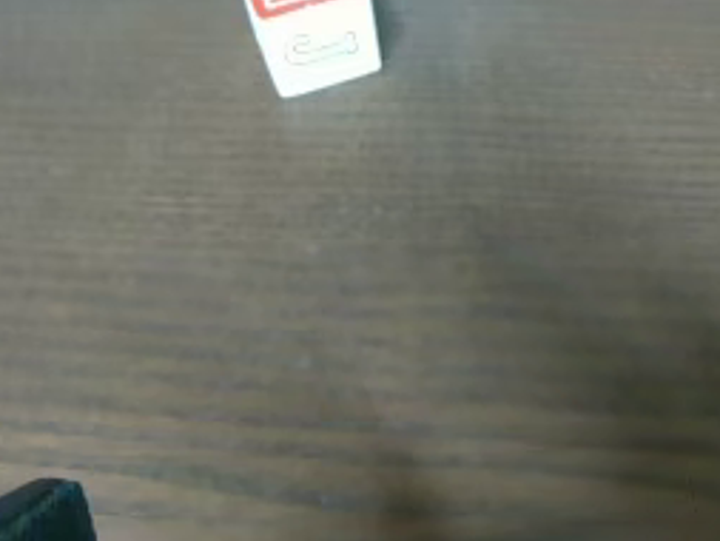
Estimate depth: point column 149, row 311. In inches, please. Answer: 9.0 in
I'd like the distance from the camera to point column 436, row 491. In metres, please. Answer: 0.198 m
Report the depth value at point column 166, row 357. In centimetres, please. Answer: 22.3 cm
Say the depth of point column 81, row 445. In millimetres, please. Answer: 215 mm
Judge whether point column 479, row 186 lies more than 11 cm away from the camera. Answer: yes
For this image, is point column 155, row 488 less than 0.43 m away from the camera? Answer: yes
